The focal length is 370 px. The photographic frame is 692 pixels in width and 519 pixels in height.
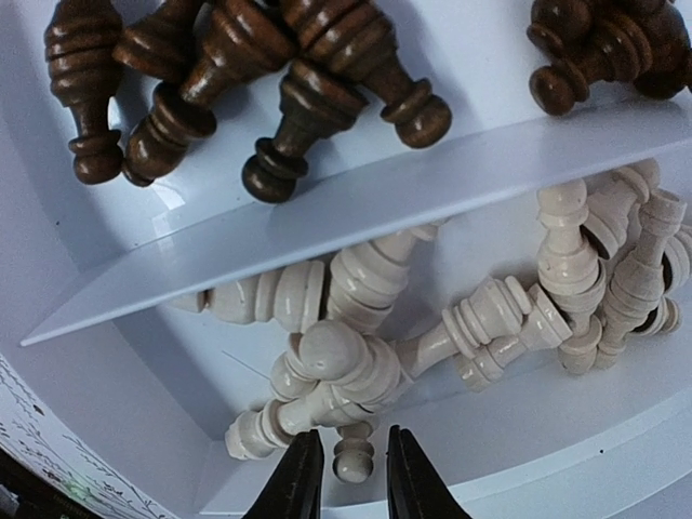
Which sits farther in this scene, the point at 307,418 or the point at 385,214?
the point at 307,418

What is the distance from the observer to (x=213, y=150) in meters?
0.074

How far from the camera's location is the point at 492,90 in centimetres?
6.8

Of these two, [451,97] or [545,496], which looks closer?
[451,97]

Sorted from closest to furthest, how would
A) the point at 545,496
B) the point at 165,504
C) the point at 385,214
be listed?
the point at 385,214 < the point at 165,504 < the point at 545,496

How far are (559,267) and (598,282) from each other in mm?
14

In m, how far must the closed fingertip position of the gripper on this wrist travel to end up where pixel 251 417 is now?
0.032

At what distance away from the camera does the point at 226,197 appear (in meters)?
0.079

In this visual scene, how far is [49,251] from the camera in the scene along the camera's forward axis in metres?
0.077

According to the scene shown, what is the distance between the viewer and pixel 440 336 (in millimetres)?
85

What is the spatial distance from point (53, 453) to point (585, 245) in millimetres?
264

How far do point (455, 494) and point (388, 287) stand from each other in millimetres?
147

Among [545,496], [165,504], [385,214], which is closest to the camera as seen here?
[385,214]

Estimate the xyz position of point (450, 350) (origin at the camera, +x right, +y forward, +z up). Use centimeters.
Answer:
(2.5, 8.6, -2.3)

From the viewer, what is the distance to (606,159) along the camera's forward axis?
4.6cm

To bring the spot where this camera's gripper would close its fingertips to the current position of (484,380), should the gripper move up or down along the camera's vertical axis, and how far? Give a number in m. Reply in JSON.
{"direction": "up", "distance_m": 0.019}

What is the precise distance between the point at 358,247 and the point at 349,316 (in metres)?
0.015

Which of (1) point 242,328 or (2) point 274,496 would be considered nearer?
(2) point 274,496

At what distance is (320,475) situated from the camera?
83mm

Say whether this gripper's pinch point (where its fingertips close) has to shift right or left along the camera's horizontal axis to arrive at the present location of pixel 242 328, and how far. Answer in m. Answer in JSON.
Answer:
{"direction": "left", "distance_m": 0.030}

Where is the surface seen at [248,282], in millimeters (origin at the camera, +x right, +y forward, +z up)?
(-20, 72, -5)

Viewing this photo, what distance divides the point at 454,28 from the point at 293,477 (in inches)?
3.90

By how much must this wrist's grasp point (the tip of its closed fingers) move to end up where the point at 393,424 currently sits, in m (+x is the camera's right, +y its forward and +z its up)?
(0.013, 0.015, -0.001)

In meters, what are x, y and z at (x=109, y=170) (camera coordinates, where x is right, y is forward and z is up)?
(-0.048, 0.063, 0.018)

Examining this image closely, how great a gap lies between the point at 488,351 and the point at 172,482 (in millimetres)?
103

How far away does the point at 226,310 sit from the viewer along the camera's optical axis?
7.6cm

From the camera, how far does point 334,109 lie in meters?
0.060
